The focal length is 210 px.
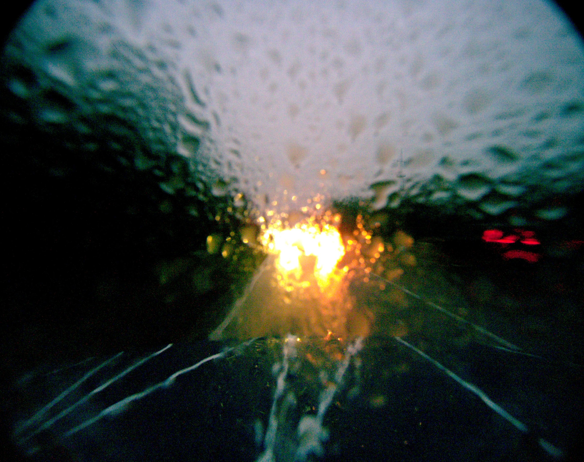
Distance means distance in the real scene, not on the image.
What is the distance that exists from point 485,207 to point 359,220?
1300 inches

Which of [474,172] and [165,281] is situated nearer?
[165,281]

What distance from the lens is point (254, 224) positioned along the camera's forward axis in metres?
38.9

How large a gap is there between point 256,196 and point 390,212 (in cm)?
5146

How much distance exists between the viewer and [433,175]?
55.9 meters

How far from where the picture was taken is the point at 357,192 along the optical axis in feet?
213

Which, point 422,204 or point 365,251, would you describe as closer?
point 365,251

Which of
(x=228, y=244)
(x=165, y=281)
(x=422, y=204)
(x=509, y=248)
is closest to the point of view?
(x=509, y=248)

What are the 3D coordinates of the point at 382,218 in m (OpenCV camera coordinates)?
(17.38, -2.88, 40.06)

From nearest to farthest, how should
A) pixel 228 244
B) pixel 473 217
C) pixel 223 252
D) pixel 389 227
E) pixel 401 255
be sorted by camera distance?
1. pixel 401 255
2. pixel 223 252
3. pixel 228 244
4. pixel 473 217
5. pixel 389 227

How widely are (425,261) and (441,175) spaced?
192 ft

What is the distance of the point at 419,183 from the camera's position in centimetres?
3204

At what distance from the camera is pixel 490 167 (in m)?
22.7

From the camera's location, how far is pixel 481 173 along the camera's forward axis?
23.2 meters

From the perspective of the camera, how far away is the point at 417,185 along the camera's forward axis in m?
30.4

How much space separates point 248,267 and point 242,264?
784 mm

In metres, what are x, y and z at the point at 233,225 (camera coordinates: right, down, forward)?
(-7.56, -1.01, 26.03)

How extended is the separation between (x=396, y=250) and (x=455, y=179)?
59.2ft

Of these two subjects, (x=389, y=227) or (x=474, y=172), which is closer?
(x=474, y=172)

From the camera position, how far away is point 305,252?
13488 millimetres

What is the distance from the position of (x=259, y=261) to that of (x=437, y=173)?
62.0 metres

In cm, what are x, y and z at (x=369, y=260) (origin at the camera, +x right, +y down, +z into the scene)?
(374, 131, 1008)

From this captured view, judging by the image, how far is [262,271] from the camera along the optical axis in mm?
8764
